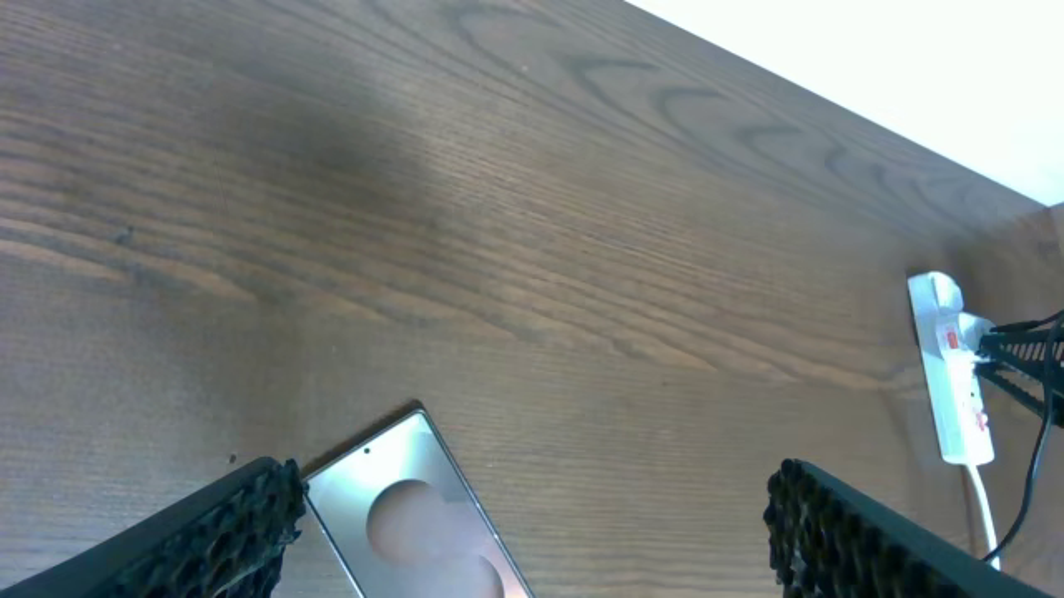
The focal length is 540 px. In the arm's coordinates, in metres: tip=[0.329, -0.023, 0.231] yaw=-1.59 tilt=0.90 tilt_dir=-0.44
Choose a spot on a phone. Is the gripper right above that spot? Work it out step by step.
Phone: pixel (396, 509)
Spot straight below the gripper: (335, 486)
Error right in the picture ≈ 0.034 m
Error up in the picture ≈ -0.012 m
Picture right, in the arm's axes = (cos(yaw), sin(yaw)) = (cos(-1.59), sin(-1.59)) = (-0.019, -1.000)
Picture up, in the arm's axes = (-sin(yaw), cos(yaw)) = (1.000, -0.019)
Move = error right * picture right + error up * picture up = 0.034 * (-0.019, -1.000) + (-0.012) * (1.000, -0.019) = (-0.013, -0.034) m
New position = tip + move = (0.329, -0.023) + (-0.013, -0.034) = (0.316, -0.057) m
Distance to move = sqrt((-0.013)^2 + (-0.034)^2) = 0.036 m
Lined up (within 0.02 m)? 0.036 >= 0.02, so no
